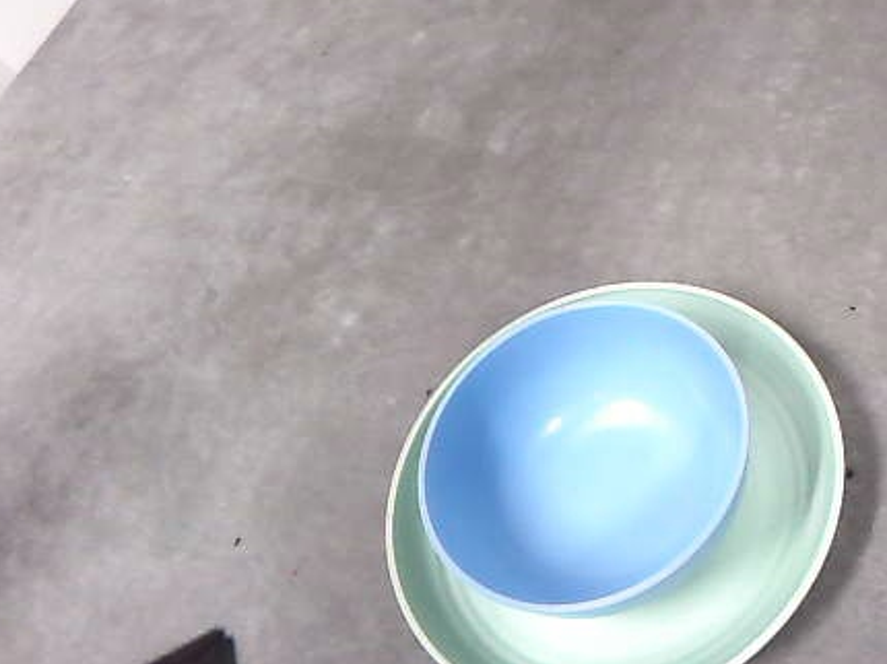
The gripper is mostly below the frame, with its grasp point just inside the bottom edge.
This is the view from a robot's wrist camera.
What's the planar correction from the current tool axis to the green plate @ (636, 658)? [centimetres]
2.3 right; 14.6 down
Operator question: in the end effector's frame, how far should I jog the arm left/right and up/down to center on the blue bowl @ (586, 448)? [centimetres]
0.4 right; 8.8 down
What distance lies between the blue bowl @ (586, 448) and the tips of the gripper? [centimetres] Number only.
30.4
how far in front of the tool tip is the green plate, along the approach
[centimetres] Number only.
21.0
